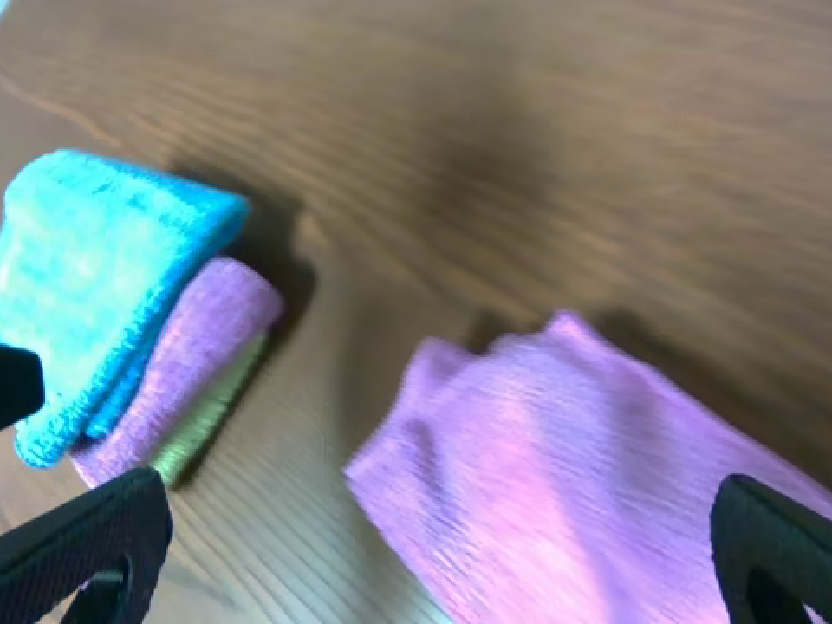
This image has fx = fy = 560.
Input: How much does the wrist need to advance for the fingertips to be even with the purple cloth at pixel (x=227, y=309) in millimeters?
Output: Still 183 mm.
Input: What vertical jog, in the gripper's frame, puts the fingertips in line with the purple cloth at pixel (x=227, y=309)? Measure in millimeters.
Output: It's 45 mm down in the gripper's frame.
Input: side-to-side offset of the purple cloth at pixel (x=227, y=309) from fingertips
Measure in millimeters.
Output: It's 104 mm to the left.
